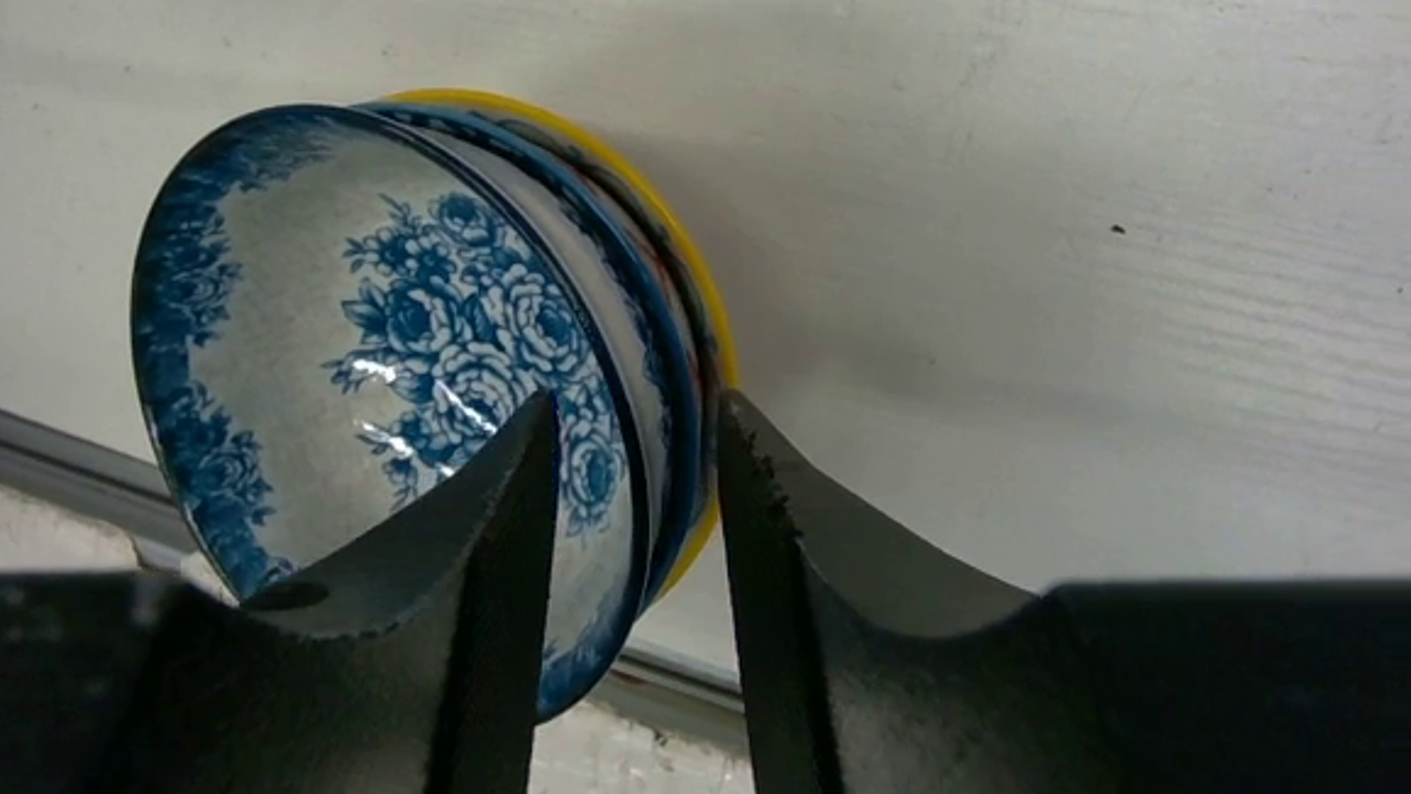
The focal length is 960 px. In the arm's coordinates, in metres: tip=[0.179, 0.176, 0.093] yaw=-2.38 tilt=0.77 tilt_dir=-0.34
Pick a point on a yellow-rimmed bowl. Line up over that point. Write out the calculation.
Yellow-rimmed bowl: at (550, 130)
Where the gripper would land: (640, 394)
Error right in the picture ≈ -0.029 m
Error up in the picture ≈ 0.039 m
Picture right, in the arm's axes = (cos(yaw), sin(yaw)) = (cos(-2.38), sin(-2.38)) = (-0.724, -0.690)
Picture up, in the arm's axes = (-sin(yaw), cos(yaw)) = (0.690, -0.724)
Move = error right * picture right + error up * picture up = -0.029 * (-0.724, -0.690) + 0.039 * (0.690, -0.724) = (0.048, -0.008) m
Target = tip + move = (0.179, 0.176) + (0.048, -0.008) = (0.227, 0.168) m
Distance to move = sqrt(0.048^2 + (-0.008)^2) = 0.049 m
Lined up before the move (within 0.02 m)? 0.049 >= 0.02, so no
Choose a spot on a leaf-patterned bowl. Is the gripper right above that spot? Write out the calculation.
Leaf-patterned bowl: at (350, 306)
Where the gripper would land: (640, 394)
Error right in the picture ≈ -0.086 m
Error up in the picture ≈ -0.001 m
Picture right, in the arm's axes = (cos(yaw), sin(yaw)) = (cos(-2.38), sin(-2.38)) = (-0.724, -0.690)
Picture up, in the arm's axes = (-sin(yaw), cos(yaw)) = (0.690, -0.724)
Move = error right * picture right + error up * picture up = -0.086 * (-0.724, -0.690) + (-0.001) * (0.690, -0.724) = (0.062, 0.060) m
Target = tip + move = (0.179, 0.176) + (0.062, 0.060) = (0.241, 0.236) m
Distance to move = sqrt(0.062^2 + 0.060^2) = 0.086 m
Lined up (within 0.02 m)? 0.086 >= 0.02, so no
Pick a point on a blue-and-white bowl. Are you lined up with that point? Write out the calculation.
Blue-and-white bowl: at (594, 238)
Where the gripper would land: (640, 394)
Error right in the picture ≈ -0.010 m
Error up in the picture ≈ 0.023 m
Picture right, in the arm's axes = (cos(yaw), sin(yaw)) = (cos(-2.38), sin(-2.38)) = (-0.724, -0.690)
Picture up, in the arm's axes = (-sin(yaw), cos(yaw)) = (0.690, -0.724)
Move = error right * picture right + error up * picture up = -0.010 * (-0.724, -0.690) + 0.023 * (0.690, -0.724) = (0.023, -0.010) m
Target = tip + move = (0.179, 0.176) + (0.023, -0.010) = (0.202, 0.166) m
Distance to move = sqrt(0.023^2 + (-0.010)^2) = 0.025 m
Lined up (within 0.02 m)? 0.025 >= 0.02, so no
